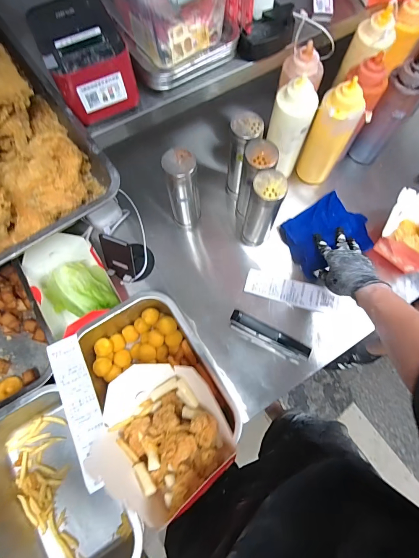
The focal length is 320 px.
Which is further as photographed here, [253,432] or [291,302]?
[253,432]

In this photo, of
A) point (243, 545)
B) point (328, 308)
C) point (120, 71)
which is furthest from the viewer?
point (328, 308)

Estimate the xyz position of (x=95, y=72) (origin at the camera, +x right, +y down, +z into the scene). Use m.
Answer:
(-0.167, -0.303, 0.467)

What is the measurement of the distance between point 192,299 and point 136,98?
63.3 centimetres

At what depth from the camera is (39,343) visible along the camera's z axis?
658mm

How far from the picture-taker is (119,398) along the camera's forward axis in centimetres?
53.5

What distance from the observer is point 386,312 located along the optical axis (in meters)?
0.45

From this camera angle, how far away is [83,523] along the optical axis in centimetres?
58.3

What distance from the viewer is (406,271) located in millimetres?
689

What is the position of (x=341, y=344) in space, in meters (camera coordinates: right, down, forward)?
(0.294, 0.145, 0.708)

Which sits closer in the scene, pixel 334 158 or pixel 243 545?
pixel 243 545

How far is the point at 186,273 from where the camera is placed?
3.389ft

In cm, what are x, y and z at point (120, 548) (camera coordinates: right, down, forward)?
(-15.6, 47.3, 56.8)

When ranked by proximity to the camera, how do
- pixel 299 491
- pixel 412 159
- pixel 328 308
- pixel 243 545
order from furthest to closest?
pixel 412 159 → pixel 328 308 → pixel 299 491 → pixel 243 545

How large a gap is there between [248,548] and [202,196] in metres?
0.86

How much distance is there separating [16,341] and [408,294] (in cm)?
85.1

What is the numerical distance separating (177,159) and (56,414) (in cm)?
53.5

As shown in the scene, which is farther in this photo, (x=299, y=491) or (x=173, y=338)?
(x=173, y=338)

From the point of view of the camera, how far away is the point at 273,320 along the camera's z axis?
69.0cm

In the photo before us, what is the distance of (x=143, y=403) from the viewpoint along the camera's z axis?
1.813 feet

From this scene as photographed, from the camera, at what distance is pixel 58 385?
1.797ft

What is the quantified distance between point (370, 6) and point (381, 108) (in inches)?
7.96

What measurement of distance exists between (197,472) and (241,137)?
56.7 centimetres
